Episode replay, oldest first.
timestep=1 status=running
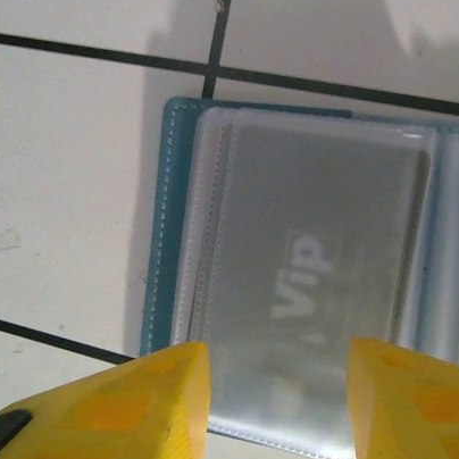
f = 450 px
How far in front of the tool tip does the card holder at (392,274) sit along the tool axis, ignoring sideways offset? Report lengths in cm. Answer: 3
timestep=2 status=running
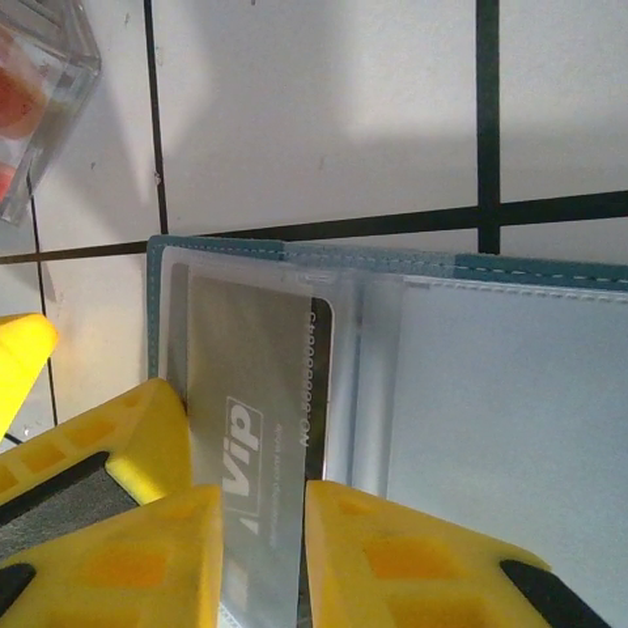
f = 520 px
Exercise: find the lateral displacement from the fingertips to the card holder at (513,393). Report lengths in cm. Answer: 4 to the right
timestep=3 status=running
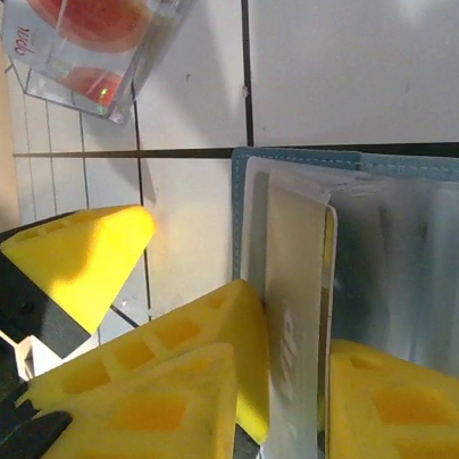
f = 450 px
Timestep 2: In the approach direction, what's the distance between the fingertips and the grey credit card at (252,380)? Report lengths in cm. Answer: 3
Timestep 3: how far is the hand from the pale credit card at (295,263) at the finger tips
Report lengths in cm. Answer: 2
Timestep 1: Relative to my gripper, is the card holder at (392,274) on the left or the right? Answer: right
